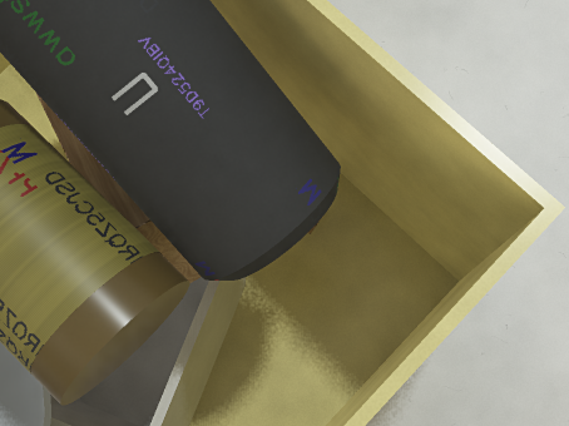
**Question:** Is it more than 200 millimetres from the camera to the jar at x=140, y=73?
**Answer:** Yes.

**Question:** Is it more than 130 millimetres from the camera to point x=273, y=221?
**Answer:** Yes.

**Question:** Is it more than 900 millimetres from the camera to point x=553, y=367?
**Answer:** No.

